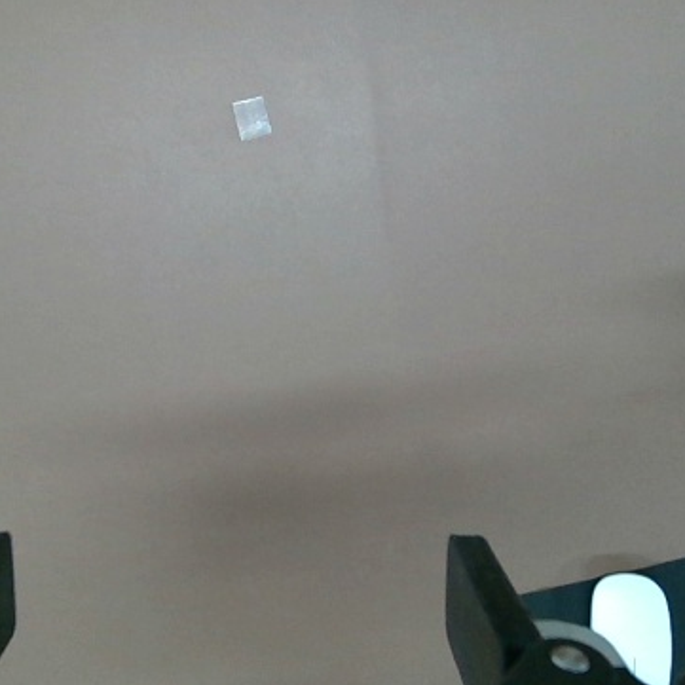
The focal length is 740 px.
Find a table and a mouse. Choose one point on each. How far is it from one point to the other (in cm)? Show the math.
Table: at (228, 572), depth ≈ 57.6 cm
Mouse: at (629, 629), depth ≈ 55.2 cm
Difference in the image plane ≈ 30.7 cm
Depth difference = 57.6 - 55.2 = 2.4 cm
Total distance = sqrt(difference in the image plane^2 + depth difference^2) = sqrt(30.7^2 + 2.4^2) = 30.8 cm
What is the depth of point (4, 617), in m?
0.147
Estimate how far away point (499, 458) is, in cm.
56.2
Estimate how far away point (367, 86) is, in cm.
55.4
